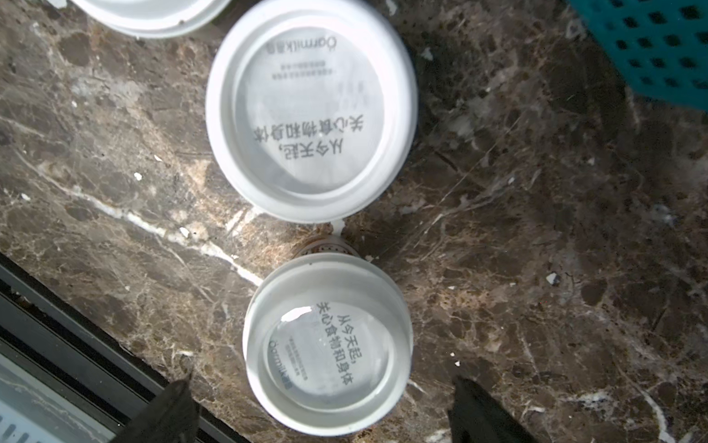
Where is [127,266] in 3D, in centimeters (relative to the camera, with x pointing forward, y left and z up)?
(18.1, 14.5, -2.7)

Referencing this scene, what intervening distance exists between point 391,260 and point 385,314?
0.262 ft

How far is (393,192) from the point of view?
186mm

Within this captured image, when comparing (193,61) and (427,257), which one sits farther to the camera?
(427,257)

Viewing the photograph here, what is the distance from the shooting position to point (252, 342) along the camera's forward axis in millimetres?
115

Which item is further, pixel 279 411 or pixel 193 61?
pixel 193 61

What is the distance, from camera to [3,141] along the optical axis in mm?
154

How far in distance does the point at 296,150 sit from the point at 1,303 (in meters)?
0.237

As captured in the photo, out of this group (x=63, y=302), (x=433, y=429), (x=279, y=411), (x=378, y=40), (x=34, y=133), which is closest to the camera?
(x=378, y=40)

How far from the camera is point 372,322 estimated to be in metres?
0.117

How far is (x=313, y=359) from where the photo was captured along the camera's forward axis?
12.1cm

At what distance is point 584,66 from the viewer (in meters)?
0.178

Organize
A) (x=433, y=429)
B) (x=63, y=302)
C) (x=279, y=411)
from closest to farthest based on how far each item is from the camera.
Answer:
(x=279, y=411) → (x=63, y=302) → (x=433, y=429)

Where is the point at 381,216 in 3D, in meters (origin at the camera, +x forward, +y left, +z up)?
(0.189, -0.015, 0.003)

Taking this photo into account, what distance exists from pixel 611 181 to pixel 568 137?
38 mm

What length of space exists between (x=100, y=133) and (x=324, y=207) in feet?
0.486

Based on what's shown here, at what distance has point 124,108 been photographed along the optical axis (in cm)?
15.7

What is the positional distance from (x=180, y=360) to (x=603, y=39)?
297 millimetres

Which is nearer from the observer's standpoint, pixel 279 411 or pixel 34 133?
pixel 279 411

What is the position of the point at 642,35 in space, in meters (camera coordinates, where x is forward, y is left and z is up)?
(0.140, -0.118, 0.072)

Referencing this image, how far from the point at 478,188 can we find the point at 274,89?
0.137 m

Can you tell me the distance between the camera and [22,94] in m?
0.149

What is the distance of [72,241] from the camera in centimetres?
17.3
